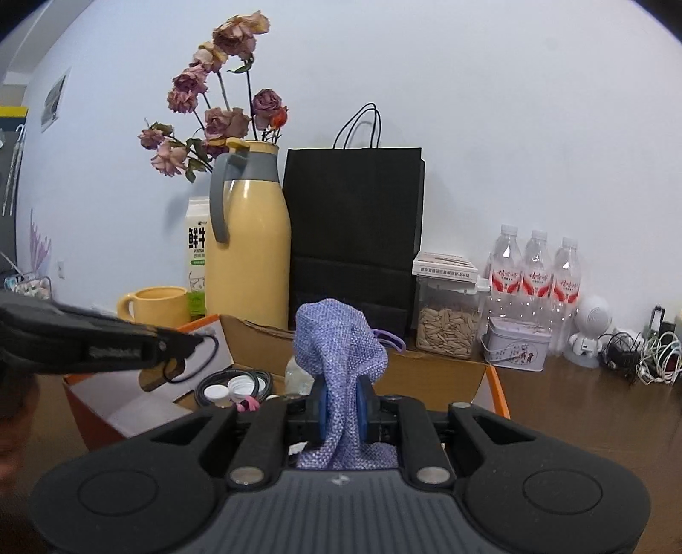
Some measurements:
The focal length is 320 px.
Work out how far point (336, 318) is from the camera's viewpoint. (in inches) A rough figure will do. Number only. 6
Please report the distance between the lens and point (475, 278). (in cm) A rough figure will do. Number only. 43
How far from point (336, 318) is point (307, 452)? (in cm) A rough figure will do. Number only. 7
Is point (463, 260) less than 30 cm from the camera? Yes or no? No
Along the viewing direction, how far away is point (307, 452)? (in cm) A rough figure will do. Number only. 10
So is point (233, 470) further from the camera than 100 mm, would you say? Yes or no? No
